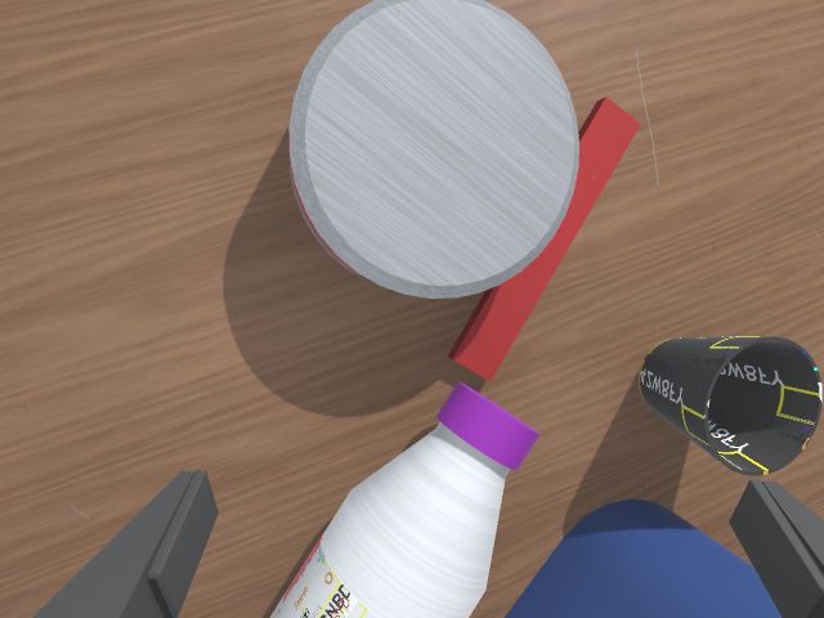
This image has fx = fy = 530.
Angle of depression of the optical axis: 76 degrees
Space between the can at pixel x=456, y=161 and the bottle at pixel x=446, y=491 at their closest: 0.03 m
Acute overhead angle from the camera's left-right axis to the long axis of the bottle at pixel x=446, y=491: 56 degrees
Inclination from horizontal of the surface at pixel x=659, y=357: 79 degrees
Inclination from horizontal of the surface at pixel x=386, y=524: 53 degrees
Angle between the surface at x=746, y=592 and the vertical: 0 degrees
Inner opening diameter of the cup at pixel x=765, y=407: 0.04 m
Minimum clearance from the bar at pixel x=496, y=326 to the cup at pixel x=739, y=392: 0.05 m
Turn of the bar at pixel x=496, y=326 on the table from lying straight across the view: 59 degrees
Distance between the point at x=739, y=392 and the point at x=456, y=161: 0.14 m
